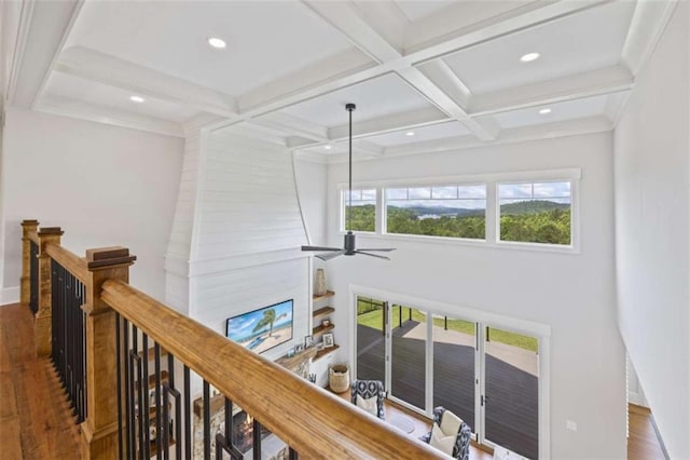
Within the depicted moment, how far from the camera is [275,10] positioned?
202 cm

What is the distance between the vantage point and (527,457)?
190 inches

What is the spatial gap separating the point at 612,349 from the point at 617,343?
87 mm

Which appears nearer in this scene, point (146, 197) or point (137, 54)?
point (137, 54)

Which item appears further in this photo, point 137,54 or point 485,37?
point 137,54

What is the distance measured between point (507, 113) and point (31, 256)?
5275 mm

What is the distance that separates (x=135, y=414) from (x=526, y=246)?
4918 millimetres

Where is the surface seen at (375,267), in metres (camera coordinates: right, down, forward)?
(0.61, 0.74, 6.37)

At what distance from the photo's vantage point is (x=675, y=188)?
73.6 inches

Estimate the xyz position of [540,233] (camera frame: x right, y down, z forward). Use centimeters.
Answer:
(287, 6, 469)

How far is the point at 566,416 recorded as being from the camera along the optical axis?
4.41 meters

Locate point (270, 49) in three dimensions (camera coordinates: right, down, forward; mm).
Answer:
(-584, -1408, 2494)

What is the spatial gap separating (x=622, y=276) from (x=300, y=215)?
4.75 m

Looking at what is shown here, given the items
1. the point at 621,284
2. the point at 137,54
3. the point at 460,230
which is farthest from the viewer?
the point at 460,230

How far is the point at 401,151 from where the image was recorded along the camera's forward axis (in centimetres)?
586

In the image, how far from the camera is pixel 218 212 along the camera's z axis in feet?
15.6

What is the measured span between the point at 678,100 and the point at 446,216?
390cm

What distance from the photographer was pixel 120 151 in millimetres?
4156

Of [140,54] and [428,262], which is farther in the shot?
[428,262]

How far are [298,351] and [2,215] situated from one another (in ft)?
14.6

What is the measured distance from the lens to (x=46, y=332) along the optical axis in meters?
2.20

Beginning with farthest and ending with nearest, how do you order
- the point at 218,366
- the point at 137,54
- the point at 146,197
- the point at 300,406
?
the point at 146,197, the point at 137,54, the point at 218,366, the point at 300,406

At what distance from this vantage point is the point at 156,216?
4.57 meters
